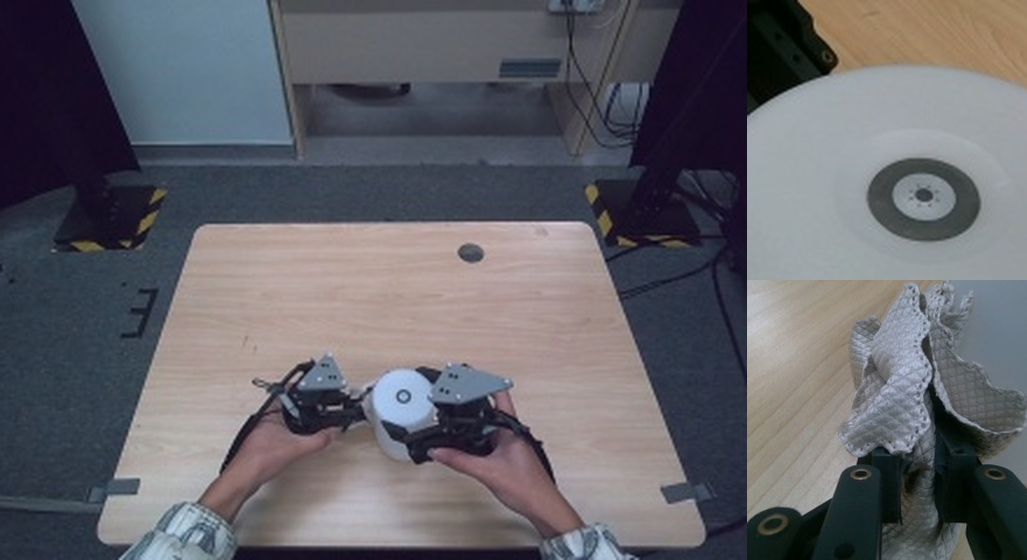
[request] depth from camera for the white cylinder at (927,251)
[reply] Looks like 69 millimeters.
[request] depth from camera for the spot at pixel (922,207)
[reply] Looks like 75 millimeters.
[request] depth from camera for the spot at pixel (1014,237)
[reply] Looks like 71 millimeters.
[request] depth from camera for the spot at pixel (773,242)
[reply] Looks like 69 millimeters.
